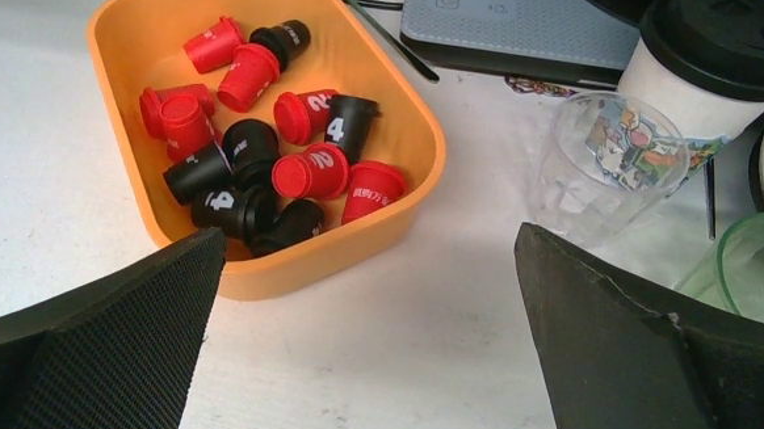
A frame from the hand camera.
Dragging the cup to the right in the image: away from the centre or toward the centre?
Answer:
Away from the centre.
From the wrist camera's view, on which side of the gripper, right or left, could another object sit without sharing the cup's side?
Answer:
Left.
